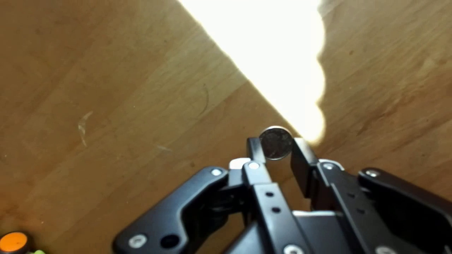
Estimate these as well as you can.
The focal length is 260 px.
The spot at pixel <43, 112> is 0 millimeters above the table.
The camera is 181 millimeters above the table.
